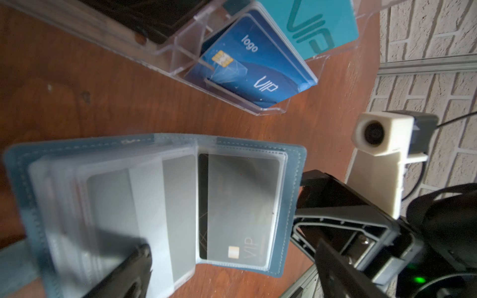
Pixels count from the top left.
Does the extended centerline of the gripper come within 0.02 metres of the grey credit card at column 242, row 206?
yes
